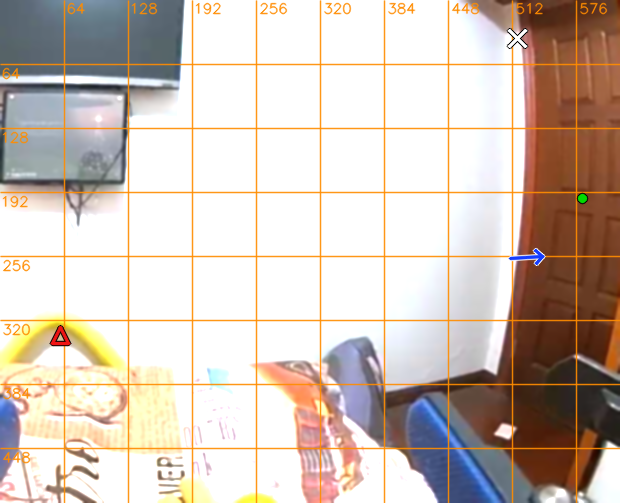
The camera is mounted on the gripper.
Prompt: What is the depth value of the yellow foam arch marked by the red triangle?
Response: 1.36m

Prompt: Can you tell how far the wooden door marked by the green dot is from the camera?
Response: 1.93m

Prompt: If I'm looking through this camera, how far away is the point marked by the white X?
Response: 2.16m

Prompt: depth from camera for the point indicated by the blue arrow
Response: 2.14m

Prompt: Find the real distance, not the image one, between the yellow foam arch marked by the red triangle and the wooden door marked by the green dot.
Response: 2.24m

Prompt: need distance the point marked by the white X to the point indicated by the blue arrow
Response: 1.13m

